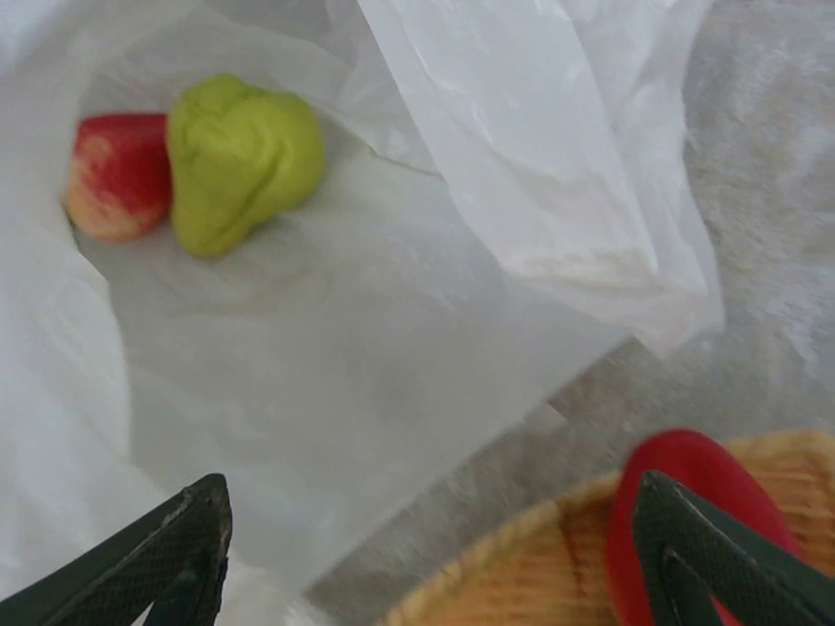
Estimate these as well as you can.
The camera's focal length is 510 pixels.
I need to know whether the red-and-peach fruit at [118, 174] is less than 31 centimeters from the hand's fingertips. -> yes
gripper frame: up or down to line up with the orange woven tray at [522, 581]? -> down
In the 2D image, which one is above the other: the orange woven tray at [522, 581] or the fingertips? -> the fingertips
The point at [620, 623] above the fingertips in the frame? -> no
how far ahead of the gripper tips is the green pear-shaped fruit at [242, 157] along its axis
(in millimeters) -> 153 millimeters
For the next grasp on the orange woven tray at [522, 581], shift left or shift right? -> right
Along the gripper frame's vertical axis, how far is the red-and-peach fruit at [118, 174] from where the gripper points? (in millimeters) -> 28 millimeters up
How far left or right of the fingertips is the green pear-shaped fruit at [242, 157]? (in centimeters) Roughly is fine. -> 8 centimeters to the left
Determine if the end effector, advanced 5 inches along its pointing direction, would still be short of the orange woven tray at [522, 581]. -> no
